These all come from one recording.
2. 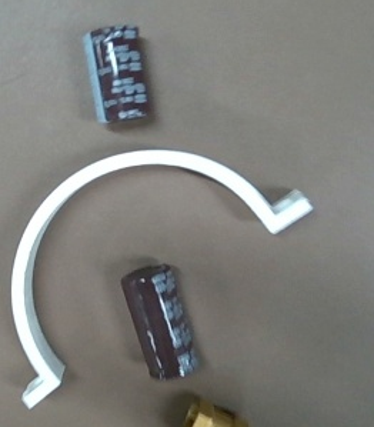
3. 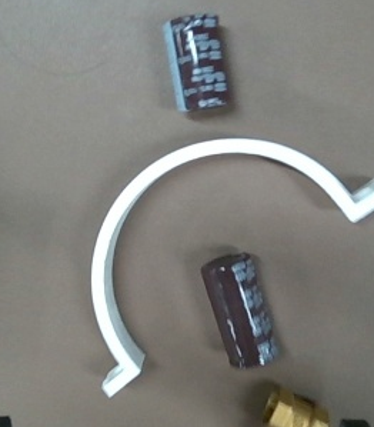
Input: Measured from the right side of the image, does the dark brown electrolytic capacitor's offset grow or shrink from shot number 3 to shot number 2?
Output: grow
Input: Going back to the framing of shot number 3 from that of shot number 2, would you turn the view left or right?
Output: left
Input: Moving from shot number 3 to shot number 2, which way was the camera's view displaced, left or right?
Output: right
